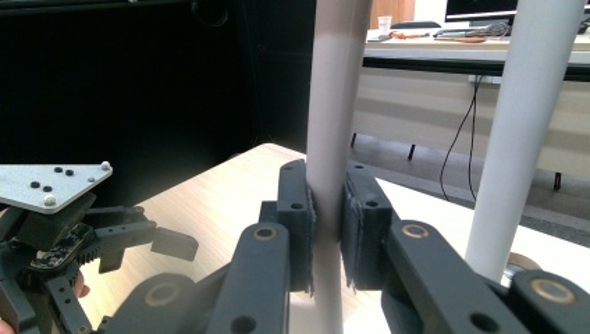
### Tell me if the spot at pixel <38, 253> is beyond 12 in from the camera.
No.

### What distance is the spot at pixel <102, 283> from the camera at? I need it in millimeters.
398 mm.

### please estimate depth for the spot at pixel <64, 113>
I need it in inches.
40.6 in.

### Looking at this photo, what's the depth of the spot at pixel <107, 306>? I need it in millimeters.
364 mm.

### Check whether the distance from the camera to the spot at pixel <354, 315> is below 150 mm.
No.

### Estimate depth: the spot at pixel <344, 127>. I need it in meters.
0.082 m.

